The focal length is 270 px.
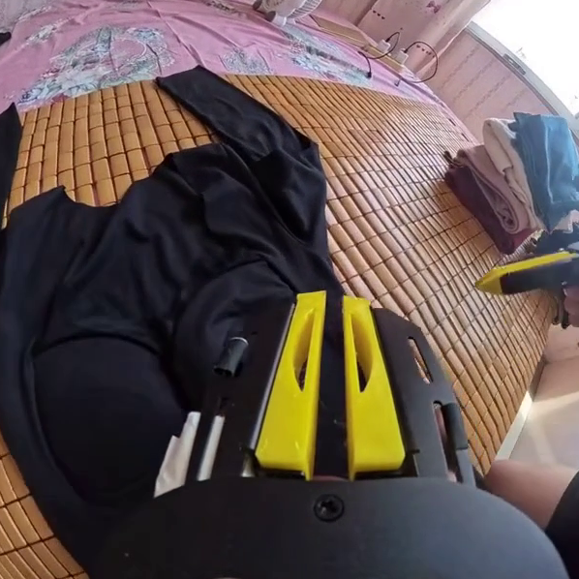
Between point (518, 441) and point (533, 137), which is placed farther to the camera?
point (518, 441)

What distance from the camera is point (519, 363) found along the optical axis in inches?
20.99

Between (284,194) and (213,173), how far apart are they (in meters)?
0.13

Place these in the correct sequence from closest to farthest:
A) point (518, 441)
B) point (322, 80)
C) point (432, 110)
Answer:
1. point (322, 80)
2. point (432, 110)
3. point (518, 441)

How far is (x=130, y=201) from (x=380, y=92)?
1.05 meters

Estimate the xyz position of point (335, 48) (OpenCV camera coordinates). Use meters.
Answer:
(0.163, -1.162, 1.007)

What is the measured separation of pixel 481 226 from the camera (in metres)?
0.72

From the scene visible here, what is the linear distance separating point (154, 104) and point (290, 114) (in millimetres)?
330

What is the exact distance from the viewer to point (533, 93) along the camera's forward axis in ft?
3.85

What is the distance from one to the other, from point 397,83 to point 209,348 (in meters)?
1.49

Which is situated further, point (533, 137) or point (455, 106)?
point (455, 106)

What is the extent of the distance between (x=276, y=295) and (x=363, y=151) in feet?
1.67

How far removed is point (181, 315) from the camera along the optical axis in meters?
0.33

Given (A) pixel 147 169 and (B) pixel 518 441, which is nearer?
(A) pixel 147 169

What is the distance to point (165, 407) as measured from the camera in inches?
10.93

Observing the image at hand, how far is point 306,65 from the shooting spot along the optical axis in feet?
2.68

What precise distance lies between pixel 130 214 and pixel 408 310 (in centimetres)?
49.3

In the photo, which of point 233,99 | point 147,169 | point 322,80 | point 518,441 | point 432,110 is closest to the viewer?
point 147,169

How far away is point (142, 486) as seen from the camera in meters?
0.24

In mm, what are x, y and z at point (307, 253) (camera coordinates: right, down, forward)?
(27, -58, 431)

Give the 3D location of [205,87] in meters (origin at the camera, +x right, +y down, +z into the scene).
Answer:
(-0.225, -0.485, 0.554)

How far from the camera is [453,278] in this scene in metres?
0.56

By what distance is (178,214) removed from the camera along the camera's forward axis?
40.4 cm
